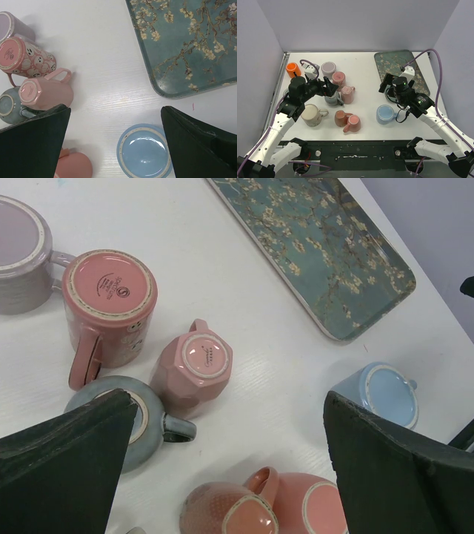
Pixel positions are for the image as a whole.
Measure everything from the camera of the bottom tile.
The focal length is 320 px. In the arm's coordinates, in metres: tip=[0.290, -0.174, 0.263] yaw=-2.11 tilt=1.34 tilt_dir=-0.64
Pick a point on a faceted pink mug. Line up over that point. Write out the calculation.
Faceted pink mug: at (196, 363)
Where the gripper would land: (153, 461)
Gap right in the image: about 0.018 m
Gap up in the image: about 0.079 m
Image right, in the arm's axes = (cos(yaw), sin(yaw)) = (cos(-2.11), sin(-2.11)) = (-0.513, -0.858)
Image up, in the arm's axes = (-sin(yaw), cos(yaw)) = (0.858, -0.513)
Move = gap right * image right + gap up * image up = 0.018 * (-0.513, -0.858) + 0.079 * (0.858, -0.513) = (0.059, -0.056) m
Target = tip + move = (0.290, -0.174) + (0.059, -0.056) = (0.349, -0.230) m
Length of the move = sqrt(0.059^2 + (-0.056)^2) = 0.081 m
Lined up already (within 0.02 m)? 0.081 >= 0.02, so no
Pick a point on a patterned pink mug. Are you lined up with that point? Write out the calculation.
Patterned pink mug: at (111, 300)
Where the gripper would land: (153, 461)
Gap right in the image: about -0.067 m
Gap up in the image: about 0.126 m
Image right, in the arm's axes = (cos(yaw), sin(yaw)) = (cos(-2.11), sin(-2.11)) = (-0.513, -0.858)
Image up, in the arm's axes = (-sin(yaw), cos(yaw)) = (0.858, -0.513)
Move = gap right * image right + gap up * image up = -0.067 * (-0.513, -0.858) + 0.126 * (0.858, -0.513) = (0.142, -0.007) m
Target = tip + move = (0.290, -0.174) + (0.142, -0.007) = (0.432, -0.181) m
Length of the move = sqrt(0.142^2 + (-0.007)^2) = 0.142 m
Lined up (within 0.02 m)? 0.142 >= 0.02, so no
